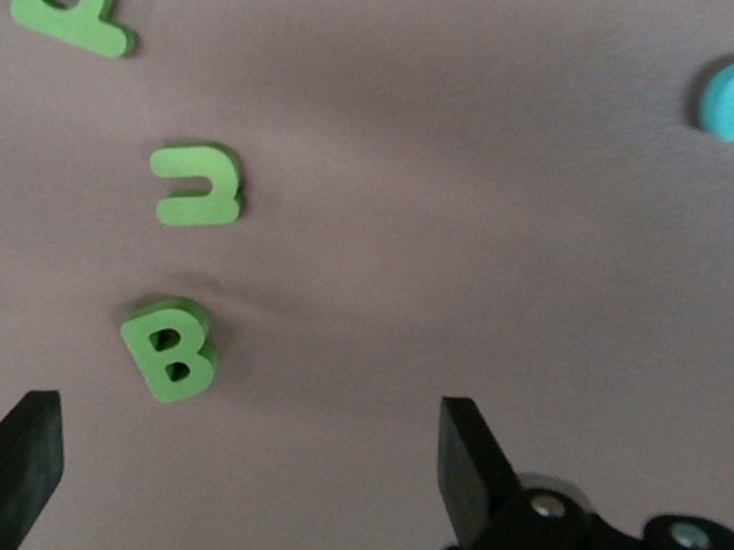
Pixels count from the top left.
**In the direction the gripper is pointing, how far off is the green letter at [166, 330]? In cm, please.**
4.1 cm.

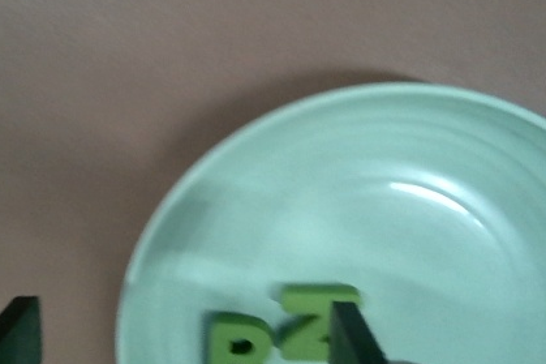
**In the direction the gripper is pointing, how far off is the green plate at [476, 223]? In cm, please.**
3.0 cm.

